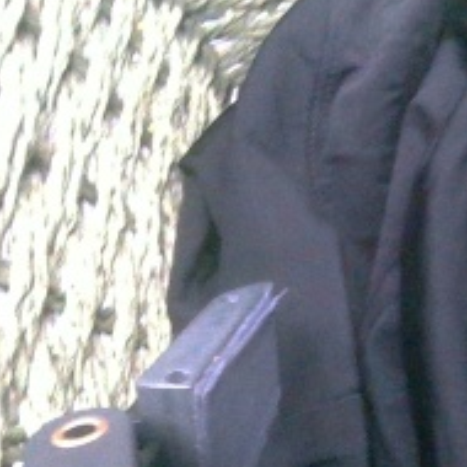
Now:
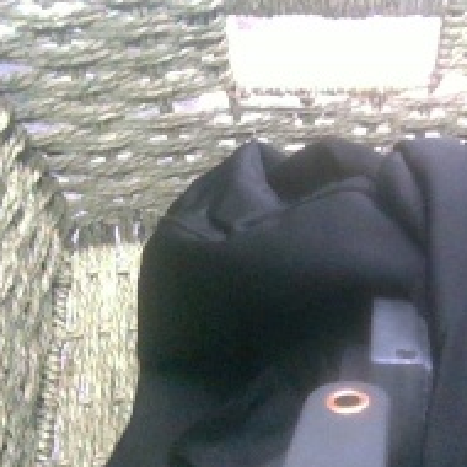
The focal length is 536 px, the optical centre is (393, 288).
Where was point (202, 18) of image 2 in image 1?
out of view
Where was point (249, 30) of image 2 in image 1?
out of view
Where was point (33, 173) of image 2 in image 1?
[172, 14]
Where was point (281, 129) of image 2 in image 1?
out of view
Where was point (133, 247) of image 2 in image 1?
hidden
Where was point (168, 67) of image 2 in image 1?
out of view
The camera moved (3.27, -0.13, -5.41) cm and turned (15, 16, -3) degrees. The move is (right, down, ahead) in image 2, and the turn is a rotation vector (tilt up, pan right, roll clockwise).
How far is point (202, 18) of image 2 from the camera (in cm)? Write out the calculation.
Same point in image 1: out of view, so can't triangulate
Depth ~ 18.6 cm
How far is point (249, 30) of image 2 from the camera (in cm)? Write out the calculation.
Same point in image 1: out of view, so can't triangulate
Depth ~ 19.4 cm
